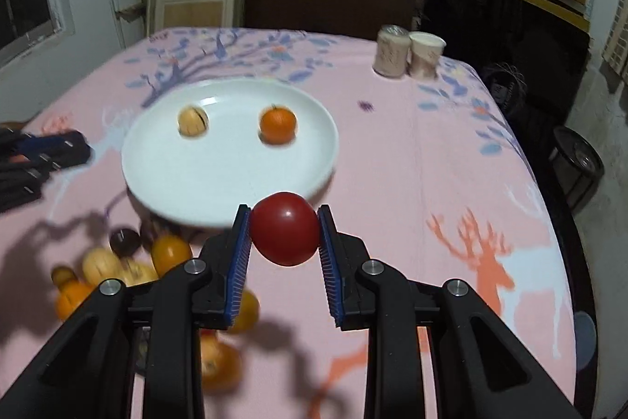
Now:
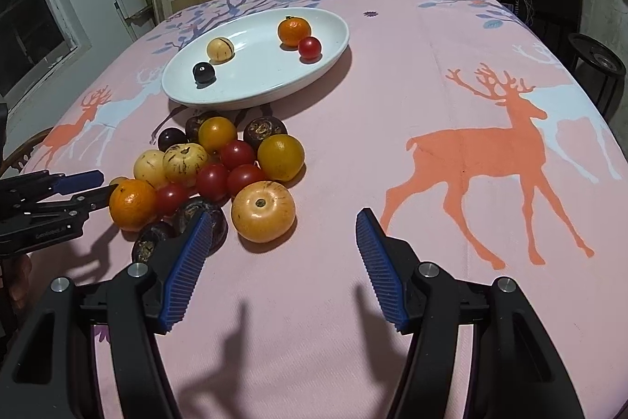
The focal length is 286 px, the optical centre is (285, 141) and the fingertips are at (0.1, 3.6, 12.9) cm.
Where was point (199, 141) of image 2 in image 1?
[152, 255]
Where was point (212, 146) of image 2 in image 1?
[164, 270]
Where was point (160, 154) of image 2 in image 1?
[111, 259]
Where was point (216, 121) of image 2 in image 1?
[172, 244]
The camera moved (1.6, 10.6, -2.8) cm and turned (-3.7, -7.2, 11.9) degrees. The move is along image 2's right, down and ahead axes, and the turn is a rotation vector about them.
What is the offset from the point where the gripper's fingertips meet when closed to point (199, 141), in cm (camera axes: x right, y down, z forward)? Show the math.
In image 1: (152, 255)
Lens distortion: too large to triangulate
Estimated depth ≈ 25.6 cm
Right of the camera ≈ -7.9 cm
Down from the camera ≈ 0.0 cm
From the fingertips = (right, down, depth) - fingertips = (-7.9, 0.0, 25.6) - (0.1, 3.6, 12.9) = (-8.0, -3.6, 12.7) cm
Between the fingers? no
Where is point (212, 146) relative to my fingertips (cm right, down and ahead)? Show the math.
In image 1: (164, 270)
Lens distortion: too large to triangulate
Estimated depth ≈ 24.8 cm
Right of the camera ≈ -6.5 cm
Down from the camera ≈ 0.4 cm
From the fingertips = (right, down, depth) - fingertips = (-6.5, 0.4, 24.8) - (0.1, 3.6, 12.9) = (-6.6, -3.2, 11.9) cm
Between the fingers? no
